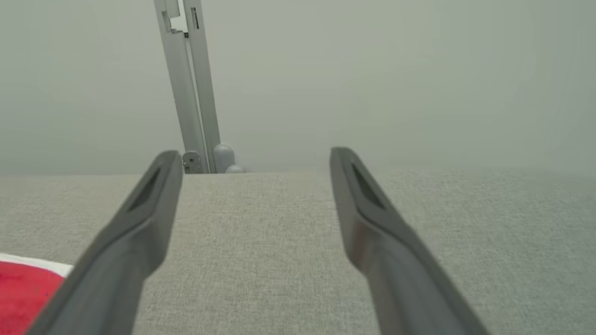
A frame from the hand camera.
Question: In terms of distance to the camera, which is greater: the point at (476,28) or the point at (83,209)?
Answer: the point at (476,28)

Question: In terms of distance to the camera, which is greater: the point at (547,275) or the point at (315,98)?
Answer: the point at (315,98)

Question: In terms of distance to the camera, which is greater: the point at (241,47) or the point at (482,150)?
Answer: the point at (482,150)

Question: Distance between the point at (315,98) and the point at (5,309) please
Answer: about 0.552 m

